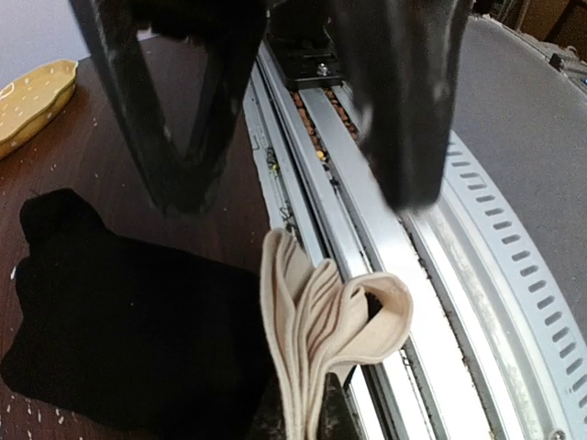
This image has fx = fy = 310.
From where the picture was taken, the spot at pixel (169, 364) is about 12 centimetres away.
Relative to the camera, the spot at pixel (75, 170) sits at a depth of 20 centimetres.
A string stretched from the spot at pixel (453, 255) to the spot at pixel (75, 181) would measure 26 centimetres.
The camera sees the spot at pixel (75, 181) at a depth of 19 centimetres.
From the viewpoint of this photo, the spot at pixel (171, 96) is 25 centimetres away.
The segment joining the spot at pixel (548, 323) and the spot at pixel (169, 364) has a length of 20 centimetres.
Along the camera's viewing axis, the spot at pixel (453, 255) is 16 centimetres out.
